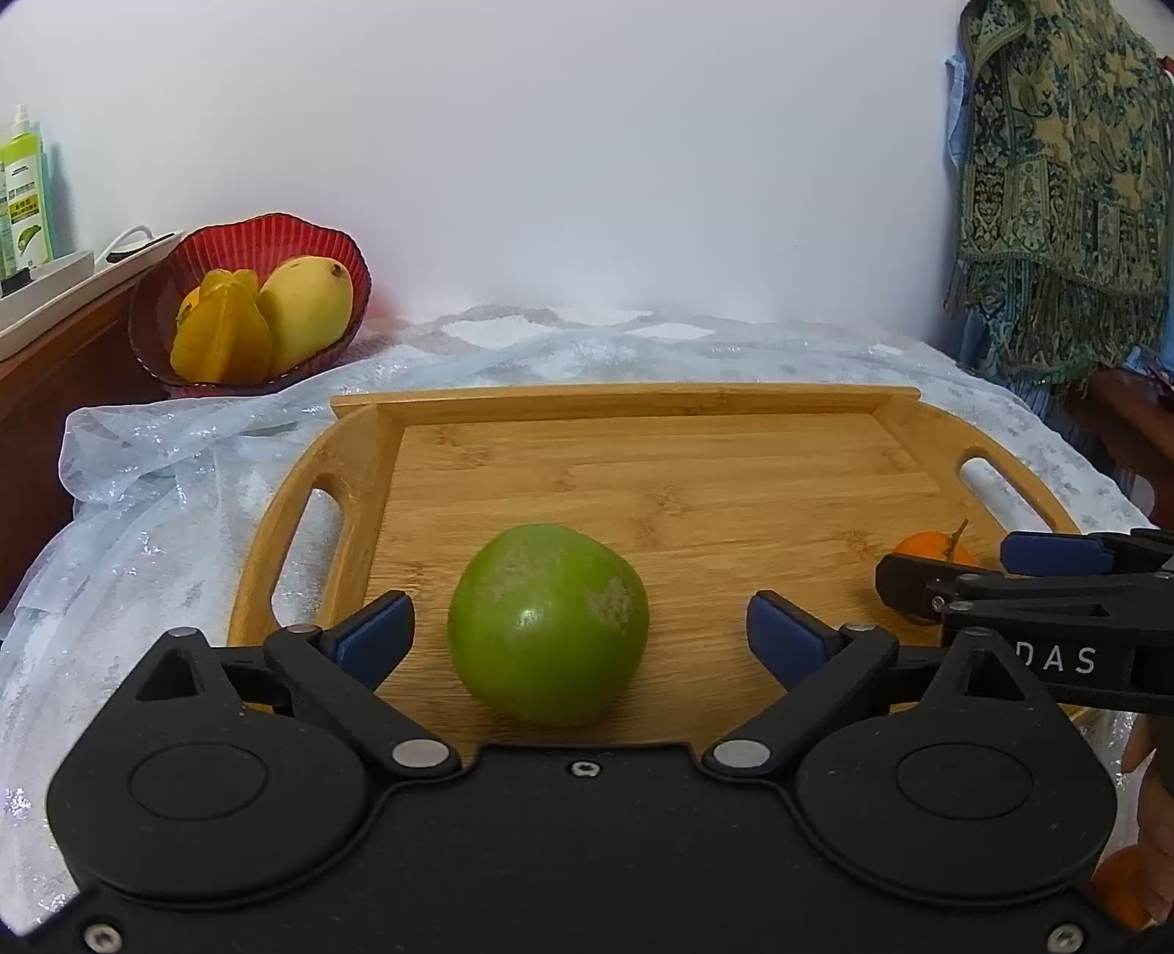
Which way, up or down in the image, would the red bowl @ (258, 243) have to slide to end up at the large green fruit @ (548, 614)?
down

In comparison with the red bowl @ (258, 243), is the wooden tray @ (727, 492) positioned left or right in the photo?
right

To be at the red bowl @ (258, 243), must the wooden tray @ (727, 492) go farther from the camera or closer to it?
farther

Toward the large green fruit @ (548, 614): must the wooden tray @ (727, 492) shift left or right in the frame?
left

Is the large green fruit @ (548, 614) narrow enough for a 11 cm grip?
Yep.

